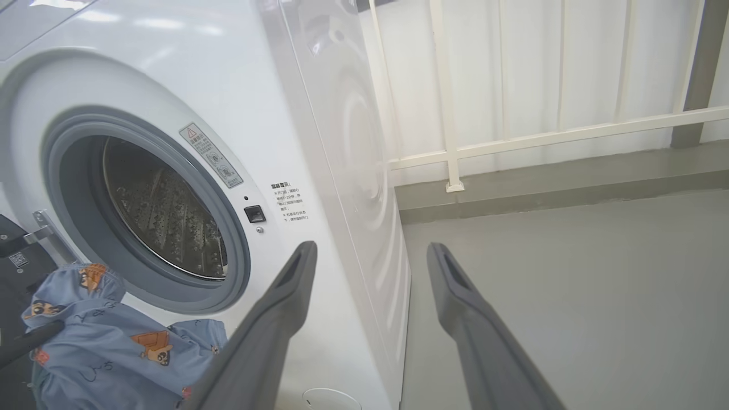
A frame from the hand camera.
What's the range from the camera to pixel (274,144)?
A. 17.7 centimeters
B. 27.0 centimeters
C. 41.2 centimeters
B. 27.0 centimeters
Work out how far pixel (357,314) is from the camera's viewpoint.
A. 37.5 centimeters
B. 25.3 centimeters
A. 37.5 centimeters
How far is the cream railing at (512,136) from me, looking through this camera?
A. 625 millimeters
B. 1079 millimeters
B. 1079 millimeters
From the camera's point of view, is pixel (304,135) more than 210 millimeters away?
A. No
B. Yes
B. Yes
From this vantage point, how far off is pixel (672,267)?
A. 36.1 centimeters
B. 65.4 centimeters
B. 65.4 centimeters
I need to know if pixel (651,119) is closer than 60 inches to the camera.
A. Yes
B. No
A. Yes
